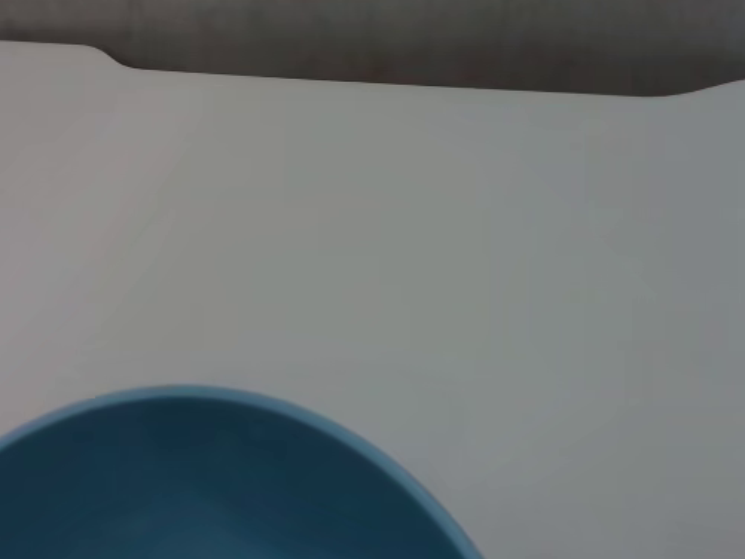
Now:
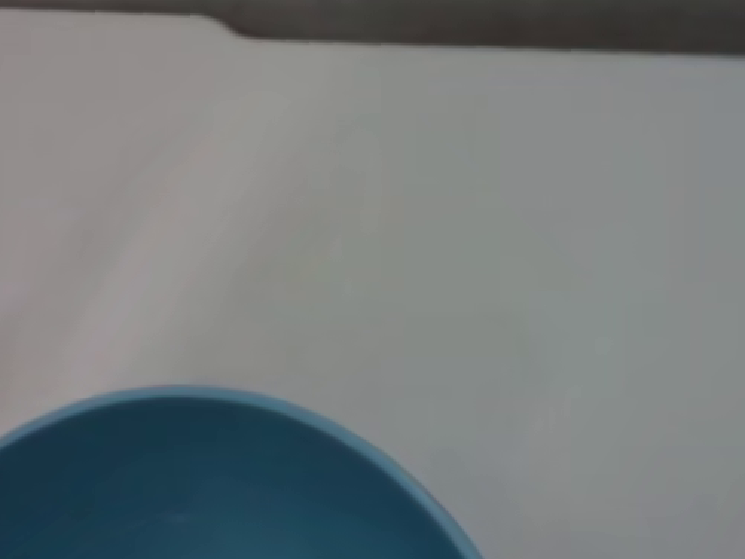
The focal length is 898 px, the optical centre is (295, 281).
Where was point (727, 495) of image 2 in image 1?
[551, 495]
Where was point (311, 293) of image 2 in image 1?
[175, 311]
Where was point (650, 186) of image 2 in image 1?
[497, 212]
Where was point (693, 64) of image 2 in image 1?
[542, 101]
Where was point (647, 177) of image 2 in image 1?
[495, 204]
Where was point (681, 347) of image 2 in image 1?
[517, 359]
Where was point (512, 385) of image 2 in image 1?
[361, 396]
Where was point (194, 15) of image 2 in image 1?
[78, 44]
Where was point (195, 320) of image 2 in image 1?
[58, 337]
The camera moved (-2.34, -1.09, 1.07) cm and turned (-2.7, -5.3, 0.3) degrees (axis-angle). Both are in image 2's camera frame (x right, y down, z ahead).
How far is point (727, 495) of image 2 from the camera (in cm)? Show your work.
In image 1: (551, 495)
Lens distortion: small
Corrected for the turn = (551, 495) rotated by (2.7, 5.3, -0.3) degrees = (641, 455)
Shift in x = 641 - 727 = -86 px
Pixels from centre = 641 - 295 = 346 px
Depth = (focal length · move right - pixels from centre · move ahead) / shift = (898 · (-2.34) - 346 · 1.07) / (-86) = (-2101.32 - 370.22) / (-86) = -2471.54 / (-86) = 28.7 cm
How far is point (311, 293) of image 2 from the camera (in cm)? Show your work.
In image 1: (175, 311)
Lens distortion: small
Corrected for the turn = (175, 311) rotated by (2.7, 5.3, -0.3) degrees = (259, 269)
Shift in x = 259 - 311 = -52 px
Pixels from centre = 259 - 295 = -36 px
Depth = (focal length · move right - pixels from centre · move ahead) / shift = (898 · (-2.34) - (-36) · 1.07) / (-52) = (-2101.32 - (-38.52)) / (-52) = -2062.8 / (-52) = 39.7 cm
